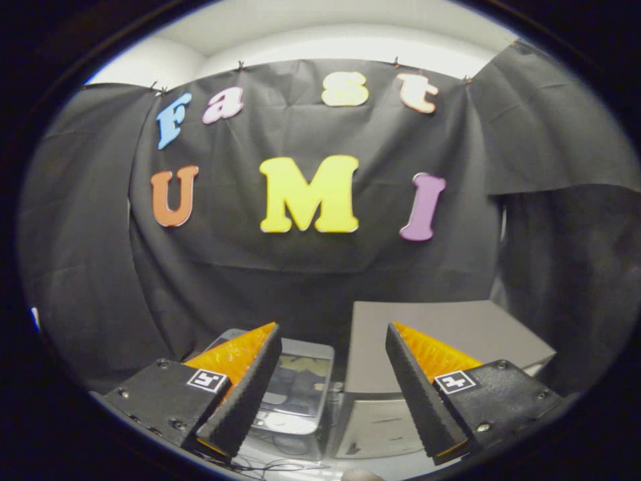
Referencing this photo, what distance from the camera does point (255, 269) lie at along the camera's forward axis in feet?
2.813

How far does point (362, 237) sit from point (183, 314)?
3.520 feet

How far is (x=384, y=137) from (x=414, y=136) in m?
0.131

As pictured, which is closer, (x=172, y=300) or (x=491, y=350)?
(x=491, y=350)

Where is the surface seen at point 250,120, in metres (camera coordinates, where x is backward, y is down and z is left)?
(-0.754, -0.591, 0.318)

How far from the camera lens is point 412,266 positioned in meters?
0.798

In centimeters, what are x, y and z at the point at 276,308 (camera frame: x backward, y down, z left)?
(-88.0, 33.5, 19.7)

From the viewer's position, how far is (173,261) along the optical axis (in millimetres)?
895

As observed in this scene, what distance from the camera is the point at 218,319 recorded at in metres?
0.934

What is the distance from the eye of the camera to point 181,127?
0.784 m

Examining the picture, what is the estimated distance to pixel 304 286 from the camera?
2.787 ft

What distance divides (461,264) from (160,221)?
4.655ft

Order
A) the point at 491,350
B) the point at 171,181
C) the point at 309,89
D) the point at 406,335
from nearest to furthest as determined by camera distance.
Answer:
the point at 406,335 → the point at 491,350 → the point at 309,89 → the point at 171,181

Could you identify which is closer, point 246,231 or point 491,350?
point 491,350

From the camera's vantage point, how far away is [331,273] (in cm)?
82.8

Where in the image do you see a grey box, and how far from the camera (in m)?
(453, 328), 0.316 m

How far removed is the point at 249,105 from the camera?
0.740 metres

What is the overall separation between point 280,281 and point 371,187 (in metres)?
0.553
